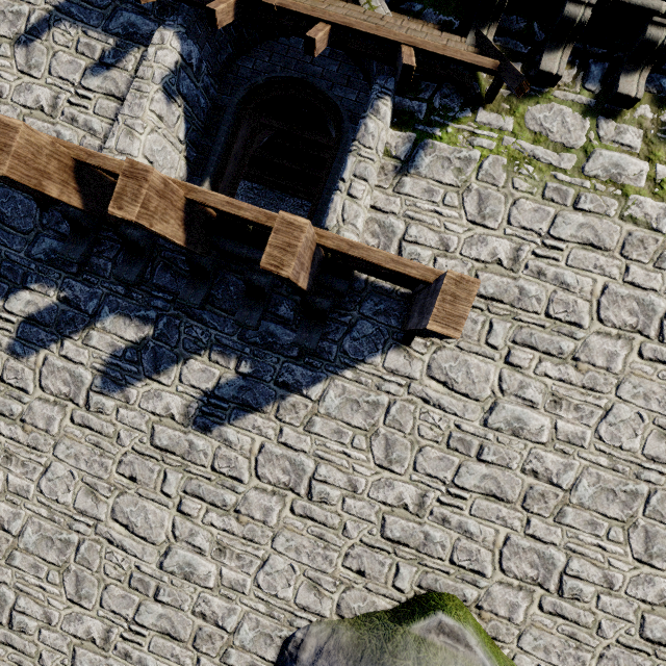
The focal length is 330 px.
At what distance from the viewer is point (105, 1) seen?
4.94 m

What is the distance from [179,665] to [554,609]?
17.3 ft

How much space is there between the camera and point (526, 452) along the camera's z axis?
14.6ft

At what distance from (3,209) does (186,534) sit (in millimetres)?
5584

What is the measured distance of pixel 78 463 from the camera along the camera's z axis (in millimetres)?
4938

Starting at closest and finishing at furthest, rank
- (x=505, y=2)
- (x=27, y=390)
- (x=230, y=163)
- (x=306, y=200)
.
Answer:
(x=505, y=2) < (x=27, y=390) < (x=230, y=163) < (x=306, y=200)

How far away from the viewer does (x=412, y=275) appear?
3312 mm

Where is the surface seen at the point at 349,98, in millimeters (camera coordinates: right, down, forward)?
(275, -4005, 5684)

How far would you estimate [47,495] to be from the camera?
4.97 metres

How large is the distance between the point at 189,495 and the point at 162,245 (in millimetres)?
3653

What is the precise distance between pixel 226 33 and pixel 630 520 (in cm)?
919

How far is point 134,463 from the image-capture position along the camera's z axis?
4867 millimetres

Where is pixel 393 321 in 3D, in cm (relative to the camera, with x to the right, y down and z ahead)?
(84, -16, 459)

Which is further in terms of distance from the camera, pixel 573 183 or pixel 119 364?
pixel 119 364

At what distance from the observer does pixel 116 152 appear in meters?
4.70

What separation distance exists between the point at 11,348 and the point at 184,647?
5094mm

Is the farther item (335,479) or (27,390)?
(27,390)

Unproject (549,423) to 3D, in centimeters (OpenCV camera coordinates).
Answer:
(288, 120, 442)

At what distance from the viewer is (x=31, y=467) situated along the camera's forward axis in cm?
499

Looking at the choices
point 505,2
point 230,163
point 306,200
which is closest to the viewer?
point 505,2

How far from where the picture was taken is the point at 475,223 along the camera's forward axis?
14.8 feet

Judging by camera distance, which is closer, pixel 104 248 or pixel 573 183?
pixel 573 183

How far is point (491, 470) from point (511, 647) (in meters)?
2.36
